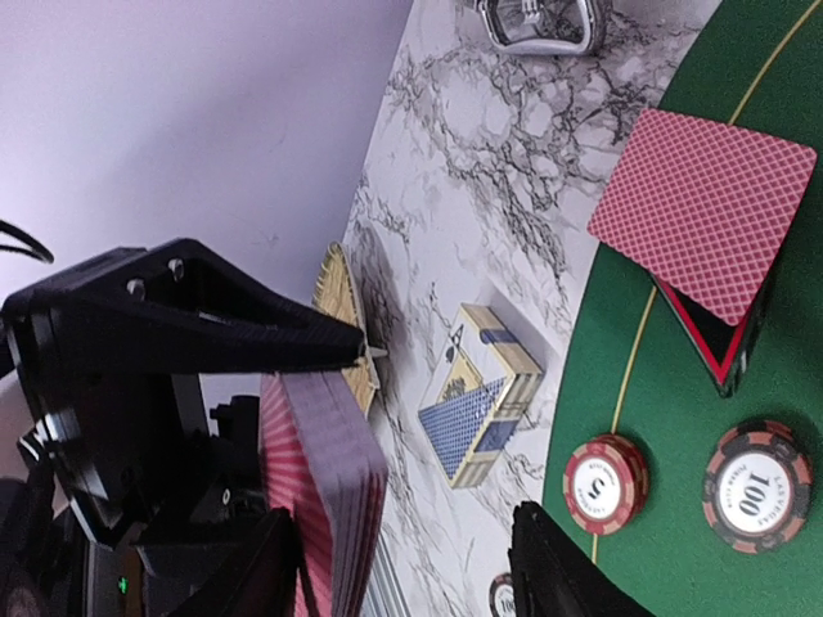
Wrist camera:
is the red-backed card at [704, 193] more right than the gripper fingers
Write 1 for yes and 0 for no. 1
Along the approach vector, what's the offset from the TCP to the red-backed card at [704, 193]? approximately 7.0 cm
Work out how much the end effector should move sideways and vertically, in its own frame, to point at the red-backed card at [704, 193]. right by 10.6 cm / up by 6.7 cm
